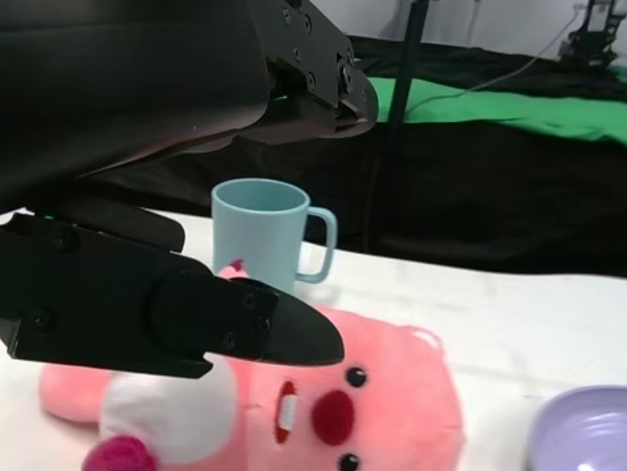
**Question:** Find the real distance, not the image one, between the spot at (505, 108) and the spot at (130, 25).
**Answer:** Just about 95.0 cm.

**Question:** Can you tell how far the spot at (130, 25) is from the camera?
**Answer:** Close to 6.8 cm.

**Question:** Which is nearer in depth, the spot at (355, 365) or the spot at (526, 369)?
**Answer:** The spot at (355, 365) is nearer.

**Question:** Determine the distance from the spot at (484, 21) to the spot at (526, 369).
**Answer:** approx 164.0 cm

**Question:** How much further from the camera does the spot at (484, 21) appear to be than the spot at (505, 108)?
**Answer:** It's 87.6 cm deeper.

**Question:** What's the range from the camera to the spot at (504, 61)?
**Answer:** The spot at (504, 61) sits about 129.2 cm away.

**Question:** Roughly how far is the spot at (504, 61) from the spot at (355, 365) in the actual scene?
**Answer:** Roughly 122.1 cm.

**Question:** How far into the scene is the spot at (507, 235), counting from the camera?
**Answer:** Approximately 91.9 cm.

